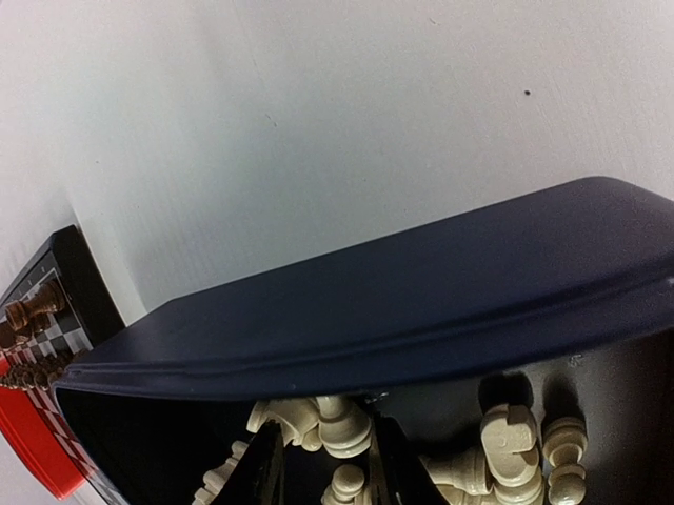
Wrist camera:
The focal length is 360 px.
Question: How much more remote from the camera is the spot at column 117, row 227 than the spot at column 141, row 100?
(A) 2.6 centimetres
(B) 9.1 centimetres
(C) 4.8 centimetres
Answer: A

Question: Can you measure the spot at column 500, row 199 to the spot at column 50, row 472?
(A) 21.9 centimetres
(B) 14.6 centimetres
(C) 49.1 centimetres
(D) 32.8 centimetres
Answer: C

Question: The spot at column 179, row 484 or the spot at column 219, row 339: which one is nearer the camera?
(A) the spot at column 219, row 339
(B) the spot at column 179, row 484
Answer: A

